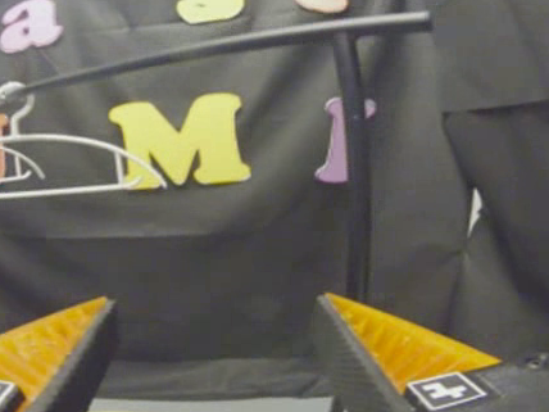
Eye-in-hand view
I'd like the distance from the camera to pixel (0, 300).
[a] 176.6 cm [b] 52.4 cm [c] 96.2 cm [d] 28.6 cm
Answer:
c
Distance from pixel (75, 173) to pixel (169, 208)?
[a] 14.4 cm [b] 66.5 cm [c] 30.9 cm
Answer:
c
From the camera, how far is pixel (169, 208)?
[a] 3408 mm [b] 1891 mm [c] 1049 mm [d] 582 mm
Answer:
c
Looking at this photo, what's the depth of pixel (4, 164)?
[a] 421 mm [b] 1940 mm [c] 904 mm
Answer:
c
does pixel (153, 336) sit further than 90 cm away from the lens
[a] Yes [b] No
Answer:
a
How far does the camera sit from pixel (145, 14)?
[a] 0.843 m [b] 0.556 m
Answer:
a
